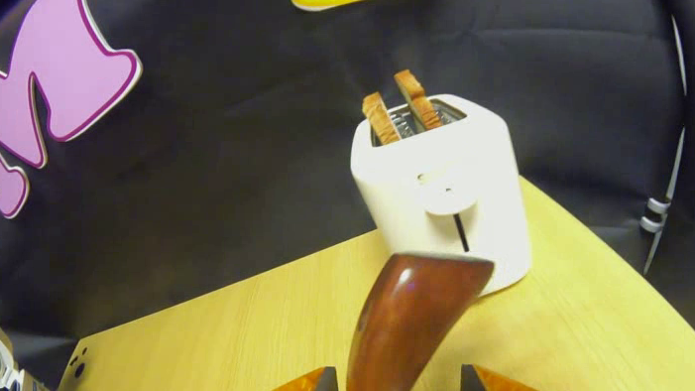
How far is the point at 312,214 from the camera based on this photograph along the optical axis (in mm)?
432

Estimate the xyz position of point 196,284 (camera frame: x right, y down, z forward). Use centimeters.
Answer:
(-25.5, 15.6, 47.0)

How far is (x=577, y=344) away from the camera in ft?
0.556

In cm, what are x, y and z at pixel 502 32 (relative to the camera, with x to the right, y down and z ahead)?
(17.2, -22.9, 30.2)

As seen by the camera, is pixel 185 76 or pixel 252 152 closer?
pixel 185 76

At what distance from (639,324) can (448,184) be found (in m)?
0.204

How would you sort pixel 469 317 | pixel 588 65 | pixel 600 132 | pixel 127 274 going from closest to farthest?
1. pixel 469 317
2. pixel 588 65
3. pixel 600 132
4. pixel 127 274

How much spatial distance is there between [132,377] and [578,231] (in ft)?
2.237

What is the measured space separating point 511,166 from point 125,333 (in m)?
0.729

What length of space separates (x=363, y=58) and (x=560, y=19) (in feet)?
0.812

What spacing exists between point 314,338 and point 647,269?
0.562 metres

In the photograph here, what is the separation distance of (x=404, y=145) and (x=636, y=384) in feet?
0.866

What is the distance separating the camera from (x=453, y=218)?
0.215 meters

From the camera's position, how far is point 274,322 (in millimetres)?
358

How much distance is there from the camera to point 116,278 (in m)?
0.428

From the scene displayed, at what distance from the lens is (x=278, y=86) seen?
12.89 inches

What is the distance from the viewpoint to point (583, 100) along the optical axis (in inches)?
12.28

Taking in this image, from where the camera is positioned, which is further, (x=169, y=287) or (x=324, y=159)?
(x=169, y=287)

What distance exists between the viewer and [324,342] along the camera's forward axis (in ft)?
0.967

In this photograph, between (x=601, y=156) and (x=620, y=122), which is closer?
(x=620, y=122)

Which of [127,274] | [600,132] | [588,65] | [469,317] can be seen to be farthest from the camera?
[127,274]

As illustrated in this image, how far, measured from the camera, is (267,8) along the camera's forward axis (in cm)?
26.5

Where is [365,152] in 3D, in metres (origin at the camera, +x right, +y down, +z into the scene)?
(0.013, -0.037, 0.239)
